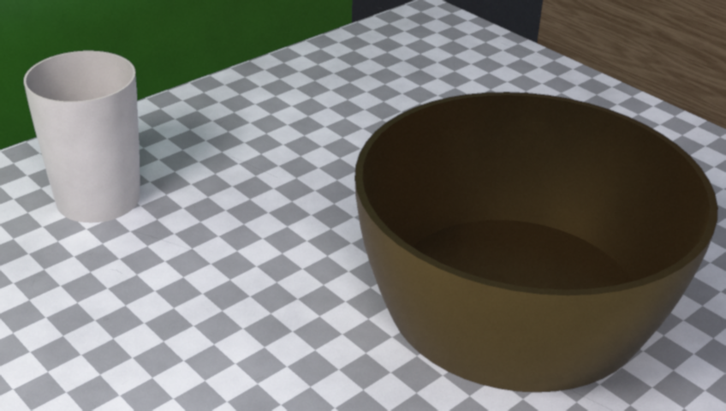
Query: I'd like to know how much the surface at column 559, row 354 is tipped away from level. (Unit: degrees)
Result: 75
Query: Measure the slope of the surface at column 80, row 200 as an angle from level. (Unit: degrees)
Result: 85
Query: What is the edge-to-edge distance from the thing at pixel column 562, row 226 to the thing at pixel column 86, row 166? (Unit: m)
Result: 0.166
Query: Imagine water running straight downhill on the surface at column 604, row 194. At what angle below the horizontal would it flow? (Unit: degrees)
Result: 74
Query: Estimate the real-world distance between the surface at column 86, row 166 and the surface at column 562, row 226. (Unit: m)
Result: 0.331
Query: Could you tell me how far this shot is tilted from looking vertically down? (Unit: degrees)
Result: 55
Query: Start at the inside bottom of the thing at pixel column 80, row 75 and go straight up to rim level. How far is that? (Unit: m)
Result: 0.098
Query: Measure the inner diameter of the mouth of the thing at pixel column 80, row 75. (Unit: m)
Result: 0.070
